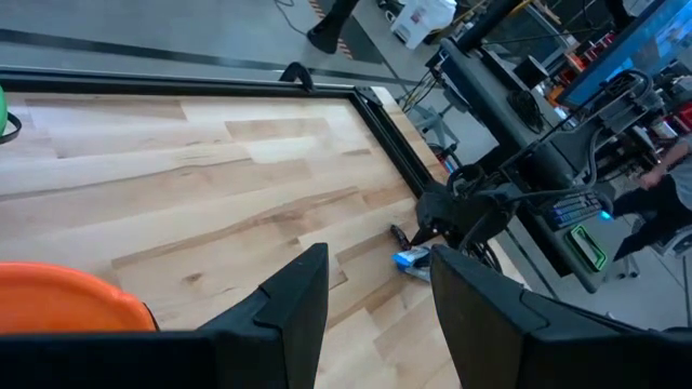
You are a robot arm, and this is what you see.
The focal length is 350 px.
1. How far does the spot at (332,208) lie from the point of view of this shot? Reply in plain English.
The depth is 57.8 centimetres.
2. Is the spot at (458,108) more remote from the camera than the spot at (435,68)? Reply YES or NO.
YES.
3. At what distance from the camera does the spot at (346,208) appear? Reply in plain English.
59.9 centimetres, roughly.
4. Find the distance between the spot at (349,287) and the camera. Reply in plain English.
It's roughly 50.8 centimetres from the lens.
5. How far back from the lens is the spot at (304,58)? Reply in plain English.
251.6 centimetres, roughly.
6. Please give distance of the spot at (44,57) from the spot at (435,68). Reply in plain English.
Approximately 151.3 centimetres.
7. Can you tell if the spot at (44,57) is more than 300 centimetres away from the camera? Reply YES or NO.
NO.
